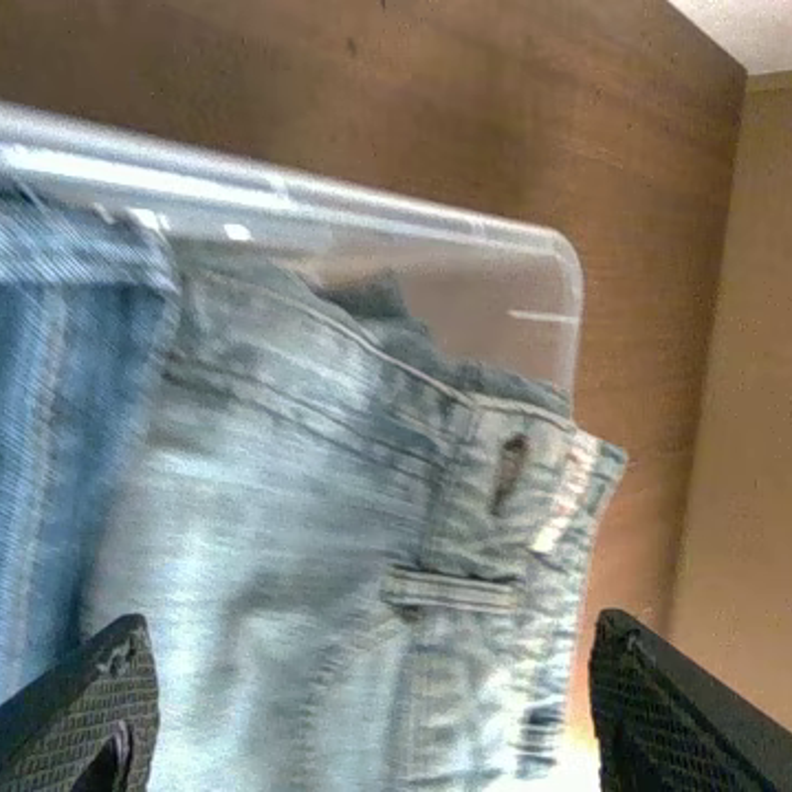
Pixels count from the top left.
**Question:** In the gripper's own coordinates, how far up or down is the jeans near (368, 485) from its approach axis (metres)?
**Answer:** It's 0.067 m down in the gripper's frame.

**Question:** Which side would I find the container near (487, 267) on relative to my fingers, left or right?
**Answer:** Right.

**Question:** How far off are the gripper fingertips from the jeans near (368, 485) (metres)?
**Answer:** About 0.158 m from the jeans near (368, 485).

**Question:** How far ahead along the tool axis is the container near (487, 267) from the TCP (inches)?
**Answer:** Approx. 8.0 in.

